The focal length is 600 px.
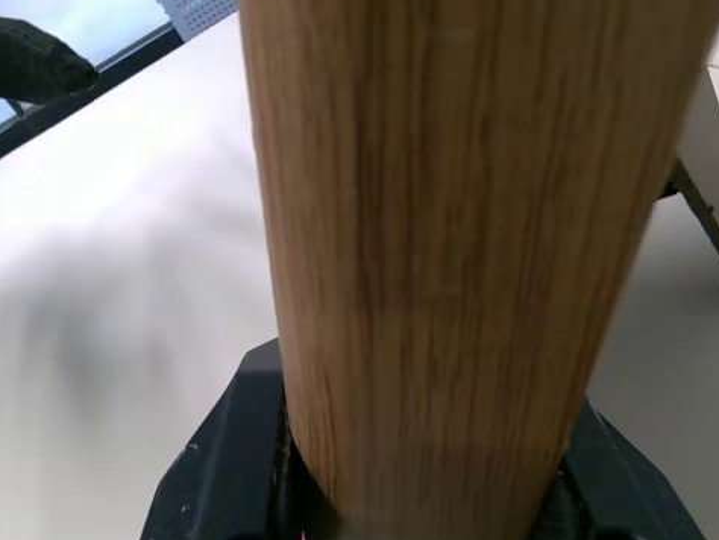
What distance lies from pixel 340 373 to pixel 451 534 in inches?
1.00

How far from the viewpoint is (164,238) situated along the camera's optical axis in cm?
30.8

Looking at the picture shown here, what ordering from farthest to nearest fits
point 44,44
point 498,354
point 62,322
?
point 62,322
point 44,44
point 498,354

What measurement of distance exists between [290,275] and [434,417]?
0.019m

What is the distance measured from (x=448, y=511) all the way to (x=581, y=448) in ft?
0.053

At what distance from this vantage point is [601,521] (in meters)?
0.057

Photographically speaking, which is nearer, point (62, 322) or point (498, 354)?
point (498, 354)

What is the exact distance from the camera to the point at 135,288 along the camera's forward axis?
0.910ft

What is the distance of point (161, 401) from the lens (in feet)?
0.676

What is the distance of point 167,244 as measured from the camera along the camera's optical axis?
0.985 feet

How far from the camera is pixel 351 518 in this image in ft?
0.211

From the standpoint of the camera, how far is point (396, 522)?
6.4 cm

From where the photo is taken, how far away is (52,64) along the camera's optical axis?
176mm

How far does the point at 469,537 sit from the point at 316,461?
0.020 metres

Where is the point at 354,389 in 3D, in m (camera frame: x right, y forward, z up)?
(-0.001, 0.055, -0.011)

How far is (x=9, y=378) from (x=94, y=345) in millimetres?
50

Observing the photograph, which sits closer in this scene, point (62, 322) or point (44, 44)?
point (44, 44)

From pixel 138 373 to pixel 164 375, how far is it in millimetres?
14

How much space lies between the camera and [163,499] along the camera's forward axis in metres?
0.059

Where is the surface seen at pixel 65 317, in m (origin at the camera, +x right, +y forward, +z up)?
(-0.145, 0.285, -0.024)

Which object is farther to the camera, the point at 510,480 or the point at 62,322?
the point at 62,322

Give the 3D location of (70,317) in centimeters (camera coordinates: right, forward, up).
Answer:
(-14.2, 28.4, -2.3)

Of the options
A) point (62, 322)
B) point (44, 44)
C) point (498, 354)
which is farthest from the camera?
point (62, 322)
